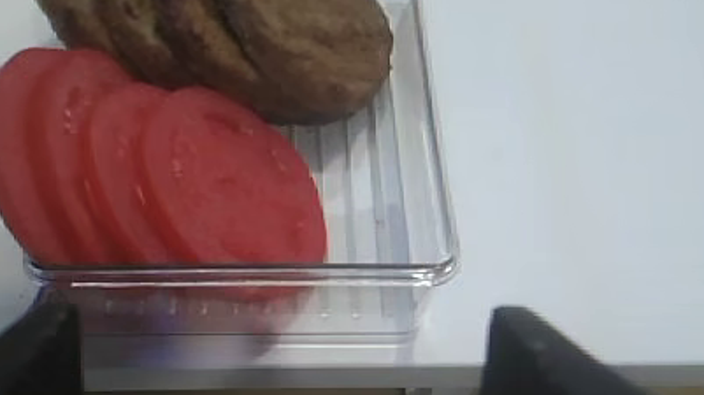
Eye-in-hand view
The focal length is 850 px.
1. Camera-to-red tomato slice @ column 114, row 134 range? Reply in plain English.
It's about 277 millimetres away.
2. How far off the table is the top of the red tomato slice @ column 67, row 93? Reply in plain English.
It reaches 71 millimetres.
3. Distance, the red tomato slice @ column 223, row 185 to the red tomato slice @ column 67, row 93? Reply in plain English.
Looks like 60 millimetres.
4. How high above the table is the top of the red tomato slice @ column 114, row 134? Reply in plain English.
It reaches 63 millimetres.
